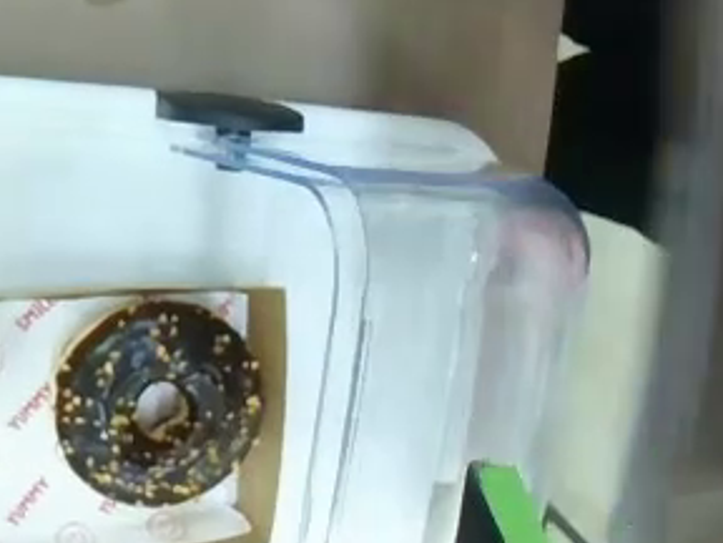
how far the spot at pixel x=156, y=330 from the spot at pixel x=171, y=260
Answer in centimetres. approximately 3.5 centimetres
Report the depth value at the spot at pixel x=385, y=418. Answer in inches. approximately 9.5 inches
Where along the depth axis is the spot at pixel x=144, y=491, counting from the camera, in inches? approximately 14.8 inches
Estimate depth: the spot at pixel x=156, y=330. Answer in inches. approximately 14.5 inches
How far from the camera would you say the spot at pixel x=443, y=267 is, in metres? approximately 0.246 metres
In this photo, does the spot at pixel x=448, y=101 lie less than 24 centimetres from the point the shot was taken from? nope
